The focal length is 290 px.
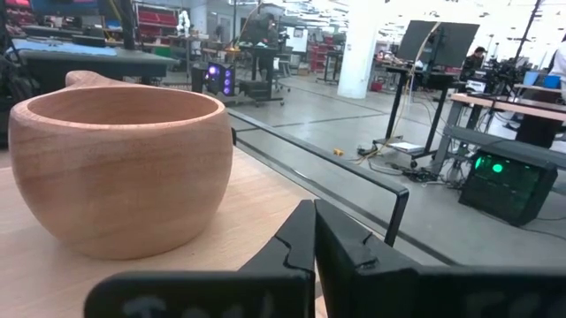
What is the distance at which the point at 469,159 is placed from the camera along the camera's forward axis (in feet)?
8.16

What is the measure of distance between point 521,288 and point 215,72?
13.872 feet

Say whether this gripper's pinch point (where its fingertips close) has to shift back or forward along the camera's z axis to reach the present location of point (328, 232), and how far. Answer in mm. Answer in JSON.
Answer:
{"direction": "back", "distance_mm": 29}

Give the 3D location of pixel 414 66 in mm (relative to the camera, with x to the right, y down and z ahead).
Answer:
(1264, -905, 2754)

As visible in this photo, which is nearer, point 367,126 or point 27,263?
point 27,263

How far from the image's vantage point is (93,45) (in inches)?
45.71

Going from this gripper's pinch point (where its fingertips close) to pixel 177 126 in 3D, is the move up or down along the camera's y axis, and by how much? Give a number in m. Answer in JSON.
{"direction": "up", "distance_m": 0.031}

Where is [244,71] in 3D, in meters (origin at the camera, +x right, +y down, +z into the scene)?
(-0.610, -1.381, 4.436)

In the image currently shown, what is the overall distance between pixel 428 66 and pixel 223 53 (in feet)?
9.89

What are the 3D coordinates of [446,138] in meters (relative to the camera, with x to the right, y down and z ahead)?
(1.501, -0.201, 2.628)

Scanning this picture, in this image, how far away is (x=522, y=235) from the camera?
196.5cm

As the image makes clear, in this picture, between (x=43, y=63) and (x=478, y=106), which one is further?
(x=478, y=106)

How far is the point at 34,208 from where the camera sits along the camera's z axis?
0.11m

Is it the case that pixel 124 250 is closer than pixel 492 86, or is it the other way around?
pixel 124 250

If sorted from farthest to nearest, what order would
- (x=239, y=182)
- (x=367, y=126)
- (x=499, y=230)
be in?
(x=367, y=126) > (x=499, y=230) > (x=239, y=182)

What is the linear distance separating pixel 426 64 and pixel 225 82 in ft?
8.05

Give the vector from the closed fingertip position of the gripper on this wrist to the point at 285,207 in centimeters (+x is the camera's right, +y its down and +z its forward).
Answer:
(-1.0, 1.2, 7.3)

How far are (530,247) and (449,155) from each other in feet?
3.31

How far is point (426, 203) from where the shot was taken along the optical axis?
7.339 feet

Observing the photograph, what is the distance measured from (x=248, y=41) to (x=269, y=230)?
476.3 centimetres

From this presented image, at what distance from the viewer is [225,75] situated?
12.581 ft

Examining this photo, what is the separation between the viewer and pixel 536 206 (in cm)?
217.9

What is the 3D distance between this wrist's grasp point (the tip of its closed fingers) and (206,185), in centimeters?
4.9

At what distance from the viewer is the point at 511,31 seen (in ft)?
13.41

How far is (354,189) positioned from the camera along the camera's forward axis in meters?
2.32

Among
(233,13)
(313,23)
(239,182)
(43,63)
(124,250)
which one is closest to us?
(124,250)

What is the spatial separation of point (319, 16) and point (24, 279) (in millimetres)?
5714
